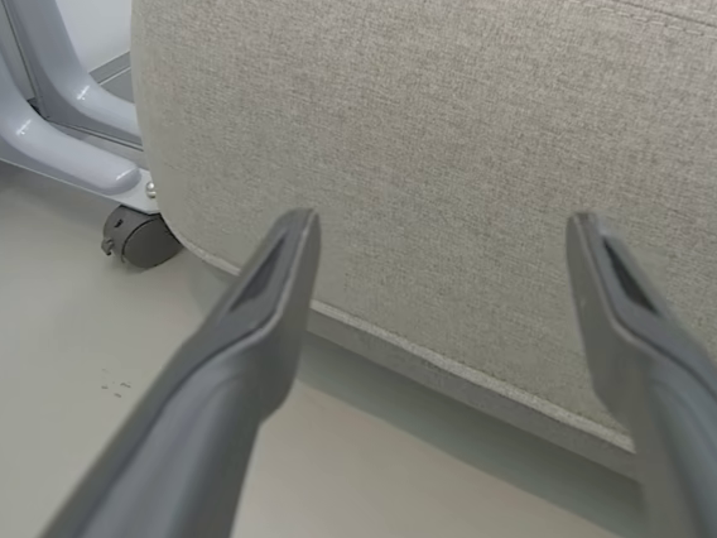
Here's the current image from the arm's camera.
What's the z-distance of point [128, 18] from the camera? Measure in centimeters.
66.3cm
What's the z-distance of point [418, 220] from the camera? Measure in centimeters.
29.1cm
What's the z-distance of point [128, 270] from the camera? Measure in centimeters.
55.6cm
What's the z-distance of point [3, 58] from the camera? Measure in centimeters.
54.9cm
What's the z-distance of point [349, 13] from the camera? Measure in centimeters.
26.0cm
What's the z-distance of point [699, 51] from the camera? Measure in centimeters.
20.7cm
